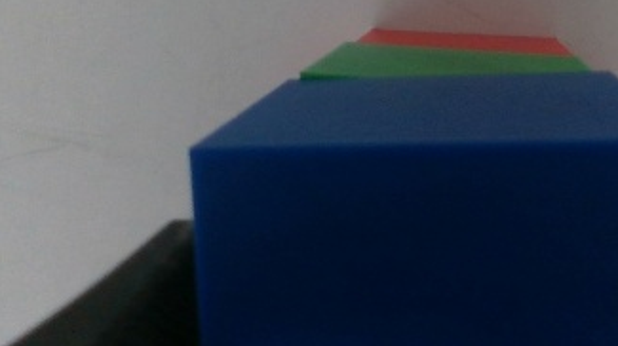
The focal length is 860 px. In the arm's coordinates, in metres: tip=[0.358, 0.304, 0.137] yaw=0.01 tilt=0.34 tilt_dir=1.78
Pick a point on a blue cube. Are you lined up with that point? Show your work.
Blue cube: at (444, 217)
Spot straight below the gripper: (432, 293)
Offset right in the image ~ 0.002 m
Offset up in the image ~ 0.016 m
Image right, in the arm's axes = (cos(yaw), sin(yaw)) = (cos(0.01), sin(0.01)) = (1.000, 0.010)
Image up, in the arm's axes = (-sin(yaw), cos(yaw)) = (-0.010, 1.000)
Move = offset right * image right + offset up * image up = 0.002 * (1.000, 0.010) + 0.016 * (-0.010, 1.000) = (0.002, 0.016) m
New position = tip + move = (0.358, 0.304) + (0.002, 0.016) = (0.360, 0.320) m
Length of the move = sqrt(0.002**2 + 0.016**2) = 0.016 m
Lined up (within 0.02 m)? 0.016 < 0.02, so yes
